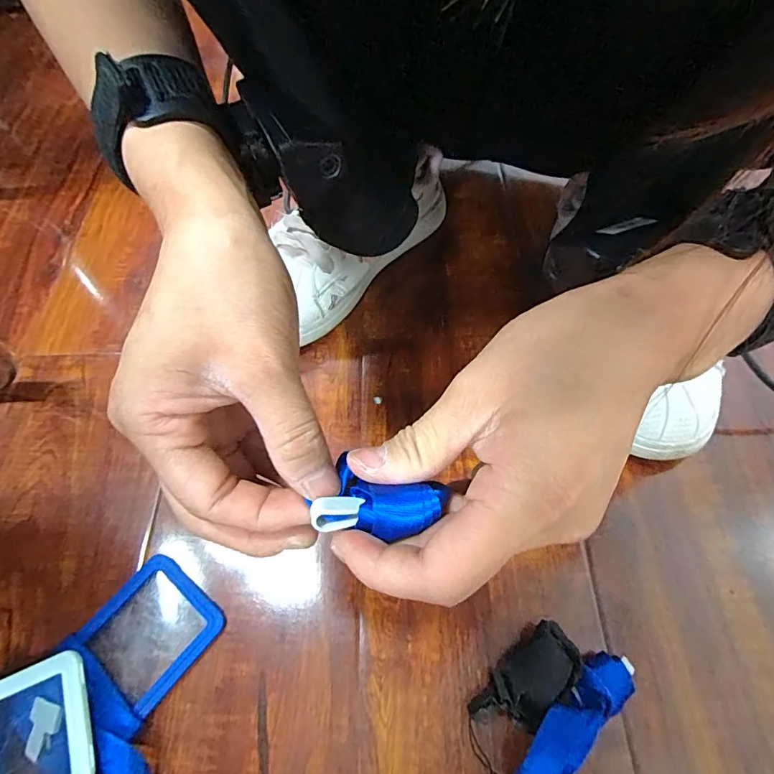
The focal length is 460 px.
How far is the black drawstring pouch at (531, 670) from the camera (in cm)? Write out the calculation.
Endpoints: (558, 623), (471, 718)
Real size ≈ 7.2 cm
Apparent size = √((558 − 471)² + (718 − 623)²) = 129 px
Depth = focal length × real size ÷ apparent size = 460 × 7.2 ÷ 129 = 25.7 cm
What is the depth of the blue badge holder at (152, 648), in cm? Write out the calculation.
Endpoints: (94, 725), (218, 605)
Real size ≈ 10.7 cm
Apparent size = √((218 − 94)² + (725 − 605)²) = 173 px
Depth = focal length × real size ÷ apparent size = 460 × 10.7 ÷ 173 = 28.5 cm
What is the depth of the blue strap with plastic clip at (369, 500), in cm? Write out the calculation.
Endpoints: (335, 467), (447, 505)
Real size ≈ 4.0 cm
Apparent size = √((447 − 335)² + (505 − 467)²) = 118 px
Depth = focal length × real size ÷ apparent size = 460 × 4.0 ÷ 118 = 15.6 cm
